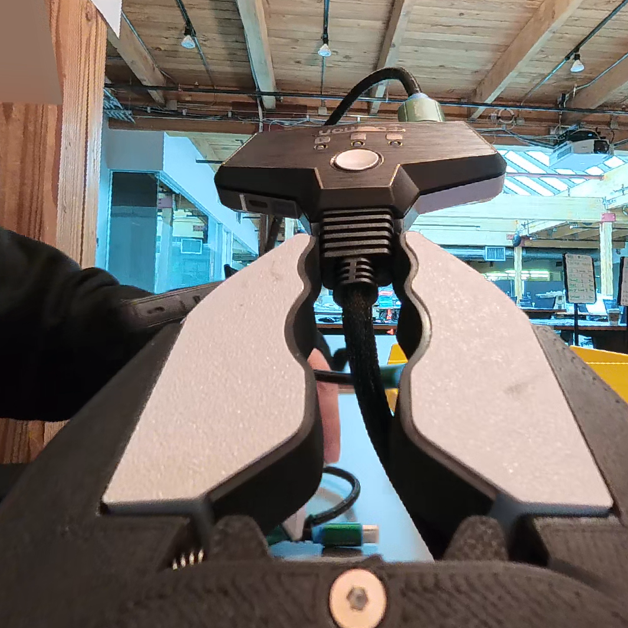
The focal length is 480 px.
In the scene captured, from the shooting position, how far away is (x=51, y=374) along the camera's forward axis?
45.6cm

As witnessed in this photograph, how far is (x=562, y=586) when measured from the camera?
52 millimetres

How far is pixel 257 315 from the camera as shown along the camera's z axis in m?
0.098

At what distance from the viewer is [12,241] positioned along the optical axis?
46.1cm

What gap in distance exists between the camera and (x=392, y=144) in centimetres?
15.4

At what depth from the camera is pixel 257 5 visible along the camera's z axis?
354.9cm

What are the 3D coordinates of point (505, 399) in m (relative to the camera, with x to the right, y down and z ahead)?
(0.032, 0.014, 0.077)

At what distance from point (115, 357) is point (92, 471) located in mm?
384

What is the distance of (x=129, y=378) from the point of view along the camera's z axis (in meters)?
0.086

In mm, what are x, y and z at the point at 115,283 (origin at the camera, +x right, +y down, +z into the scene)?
(-194, -34, 493)

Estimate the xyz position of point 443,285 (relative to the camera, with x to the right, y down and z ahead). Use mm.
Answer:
(29, -7, 103)

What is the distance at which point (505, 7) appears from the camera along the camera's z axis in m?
3.687

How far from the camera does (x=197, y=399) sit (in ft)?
0.266

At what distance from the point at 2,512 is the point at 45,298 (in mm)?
430
